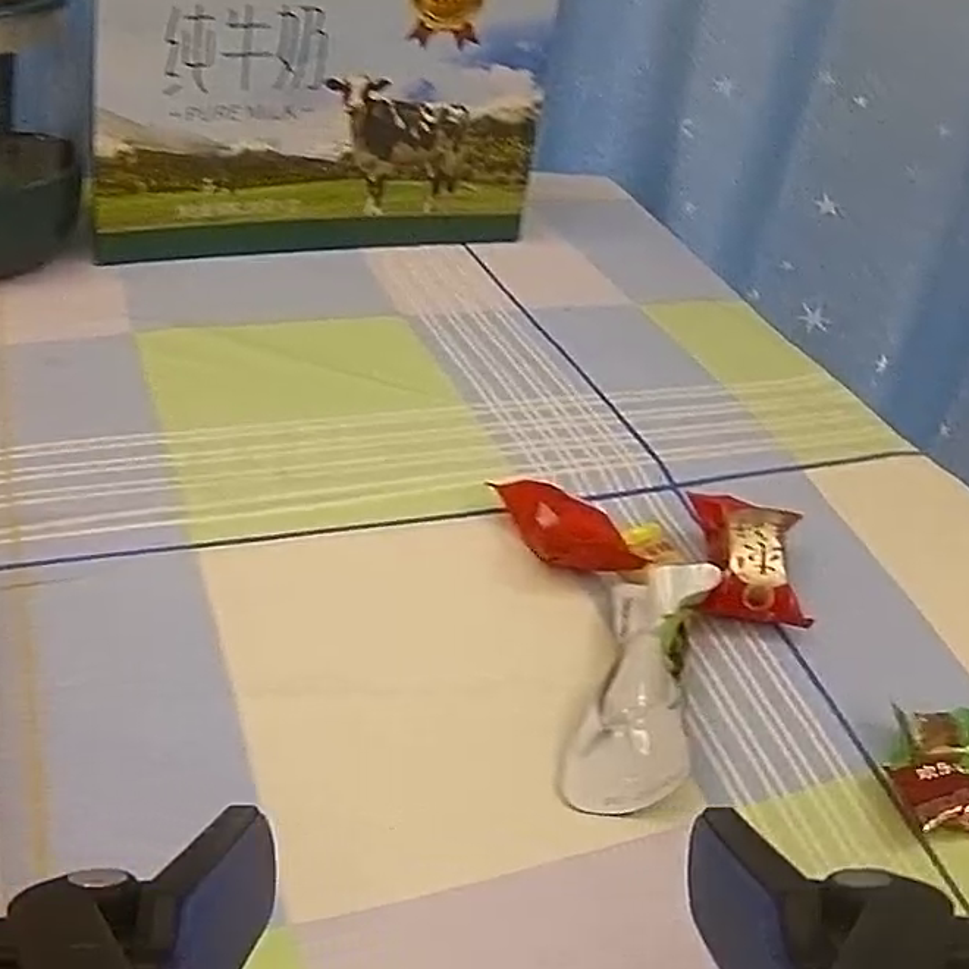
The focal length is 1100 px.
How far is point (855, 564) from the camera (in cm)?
48.2
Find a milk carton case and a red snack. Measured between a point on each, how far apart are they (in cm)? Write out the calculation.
Milk carton case: pixel (306, 80), depth ≈ 58.1 cm
Red snack: pixel (746, 538), depth ≈ 43.5 cm
Offset in the image plane ≈ 33.7 cm
Depth offset = 58.1 − 43.5 = 14.6 cm
Total distance = √(offset in the image plane² + depth offset²) = √(33.7² + 14.6²) = 36.7 cm
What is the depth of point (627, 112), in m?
0.847
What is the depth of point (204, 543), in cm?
42.9
